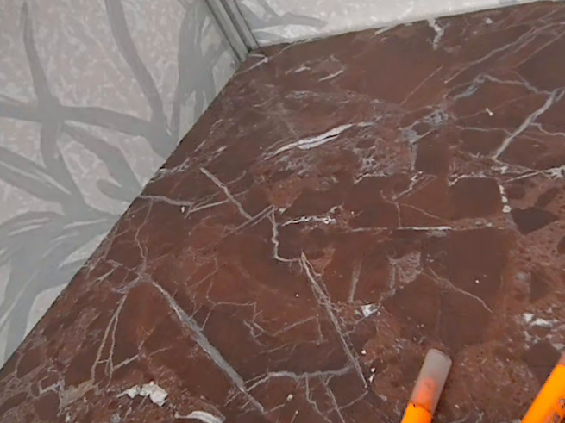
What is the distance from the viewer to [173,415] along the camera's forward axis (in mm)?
440

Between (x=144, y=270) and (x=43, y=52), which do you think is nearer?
(x=144, y=270)

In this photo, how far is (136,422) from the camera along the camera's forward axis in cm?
45.3

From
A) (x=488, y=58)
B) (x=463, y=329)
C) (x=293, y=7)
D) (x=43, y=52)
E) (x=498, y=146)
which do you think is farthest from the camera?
(x=293, y=7)

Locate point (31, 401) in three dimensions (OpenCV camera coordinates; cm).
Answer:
(-22.9, 16.3, 53.3)

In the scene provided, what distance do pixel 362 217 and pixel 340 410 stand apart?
162 millimetres

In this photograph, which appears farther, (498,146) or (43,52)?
(43,52)

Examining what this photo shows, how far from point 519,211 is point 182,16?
567 millimetres

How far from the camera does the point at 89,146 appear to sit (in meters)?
0.723

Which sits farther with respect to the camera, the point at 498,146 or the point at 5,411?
the point at 5,411

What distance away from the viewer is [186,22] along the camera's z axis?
817 millimetres

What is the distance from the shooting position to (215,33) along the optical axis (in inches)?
33.70

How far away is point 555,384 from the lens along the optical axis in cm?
30.7

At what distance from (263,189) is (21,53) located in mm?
322

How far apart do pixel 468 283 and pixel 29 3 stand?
22.04 inches

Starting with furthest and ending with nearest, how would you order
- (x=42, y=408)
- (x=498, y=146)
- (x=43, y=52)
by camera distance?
(x=43, y=52) > (x=42, y=408) > (x=498, y=146)

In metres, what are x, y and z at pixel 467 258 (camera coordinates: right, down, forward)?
(0.128, 0.031, 0.406)

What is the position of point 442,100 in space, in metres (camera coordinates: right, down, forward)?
(0.149, -0.097, 0.541)

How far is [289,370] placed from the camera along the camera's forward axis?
1.364ft

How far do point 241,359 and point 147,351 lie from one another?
0.335 ft

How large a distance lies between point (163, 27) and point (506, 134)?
0.502 m

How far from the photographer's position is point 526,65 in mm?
516

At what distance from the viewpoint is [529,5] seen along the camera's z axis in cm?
57.6
